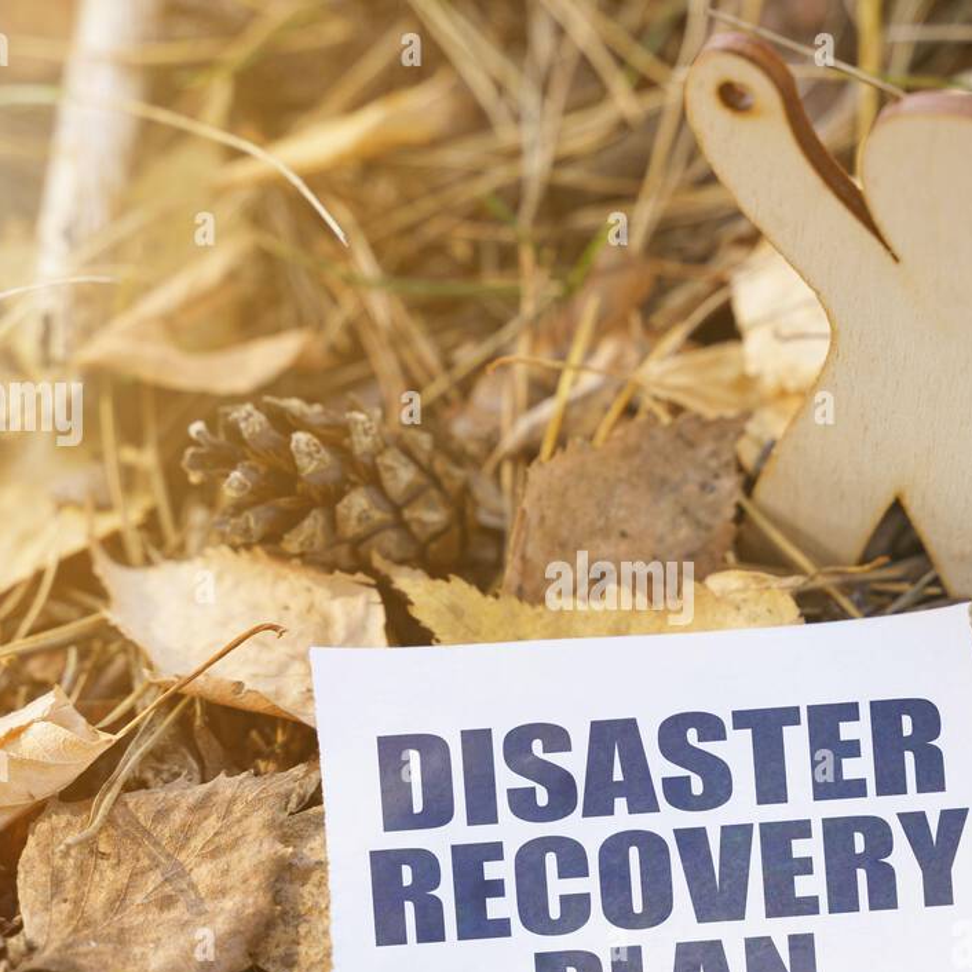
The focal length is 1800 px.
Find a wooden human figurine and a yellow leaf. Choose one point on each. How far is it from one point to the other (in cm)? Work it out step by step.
Wooden human figurine: pixel (954, 329), depth ≈ 23.7 cm
Yellow leaf: pixel (548, 621), depth ≈ 25.2 cm
Offset in the image plane ≈ 6.6 cm
Depth offset = 25.2 - 23.7 = 1.5 cm
Distance = √(offset in the image plane² + depth offset²) = √(6.6² + 1.5²) = 6.8 cm
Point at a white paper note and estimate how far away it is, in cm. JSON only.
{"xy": [667, 863], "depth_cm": 24.1}
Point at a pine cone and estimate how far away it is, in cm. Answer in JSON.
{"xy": [335, 483], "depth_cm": 25.9}
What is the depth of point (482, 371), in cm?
30.2
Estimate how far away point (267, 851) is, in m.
0.236
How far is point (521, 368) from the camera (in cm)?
29.5
